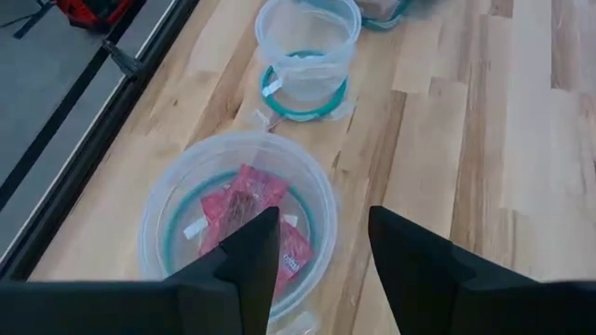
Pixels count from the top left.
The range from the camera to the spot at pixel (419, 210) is 0.303 meters.
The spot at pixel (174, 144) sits 0.365 meters from the camera.
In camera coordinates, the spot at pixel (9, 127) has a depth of 1.524 meters.
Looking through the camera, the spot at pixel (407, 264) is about 0.077 meters away.
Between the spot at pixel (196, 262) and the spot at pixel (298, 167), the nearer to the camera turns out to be the spot at pixel (196, 262).
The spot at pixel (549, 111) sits 0.341 meters from the camera.
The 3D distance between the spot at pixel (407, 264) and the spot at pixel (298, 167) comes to 0.205 meters.
